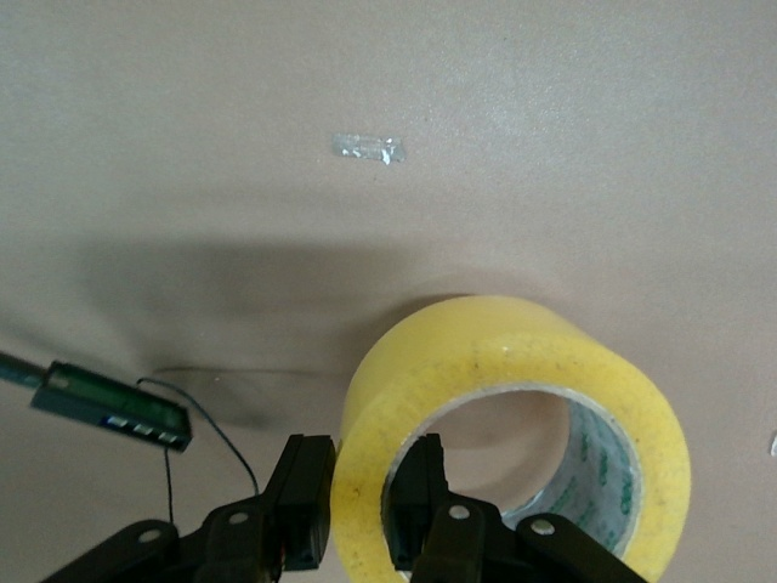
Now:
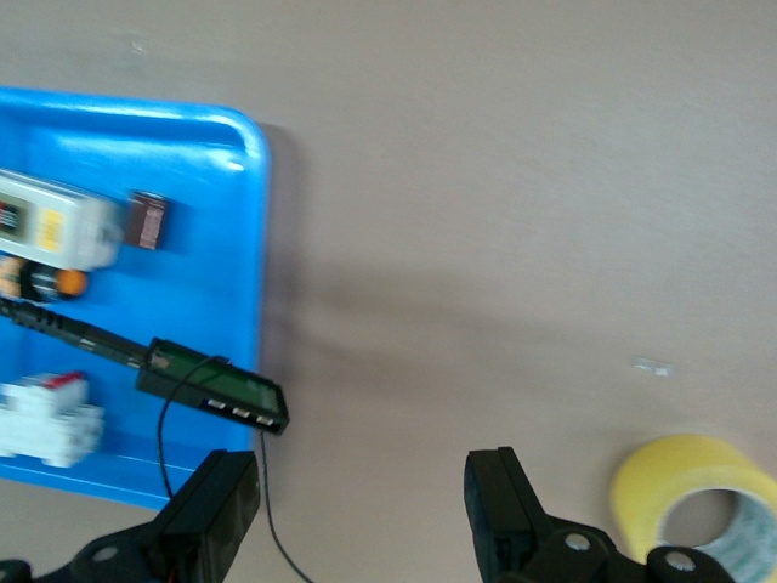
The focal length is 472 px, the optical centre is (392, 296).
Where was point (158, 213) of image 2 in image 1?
out of view
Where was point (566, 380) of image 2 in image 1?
[222, 202]
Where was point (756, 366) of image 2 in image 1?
[543, 119]
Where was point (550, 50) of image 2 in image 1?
out of view
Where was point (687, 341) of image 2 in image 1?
[418, 89]
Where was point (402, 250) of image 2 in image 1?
out of view
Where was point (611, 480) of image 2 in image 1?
[345, 373]
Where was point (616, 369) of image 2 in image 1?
[305, 166]
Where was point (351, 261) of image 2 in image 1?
out of view
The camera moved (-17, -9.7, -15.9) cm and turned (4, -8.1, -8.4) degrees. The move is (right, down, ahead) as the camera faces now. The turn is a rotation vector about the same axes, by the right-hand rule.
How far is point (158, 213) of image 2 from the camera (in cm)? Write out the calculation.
Match in image 1: out of view, so can't triangulate
Depth by eye ≈ 36.7 cm
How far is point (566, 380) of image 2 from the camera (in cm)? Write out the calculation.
Match in image 1: (222, 202)
Lens distortion: small
Corrected for the turn = (222, 202) rotated by (-4, 8.1, 8.4) degrees = (308, 221)
Shift in x = 308 − 566 = -258 px
Pixels from centre = 308 − 392 = -84 px
Depth = (focal length × move right − pixels from centre × move ahead) ÷ shift = (472 × (-17) − (-84) × (-15.9)) ÷ (-258) = (-8024 − 1335.6) ÷ (-258) = -9359.6 ÷ (-258) = 36.3 cm
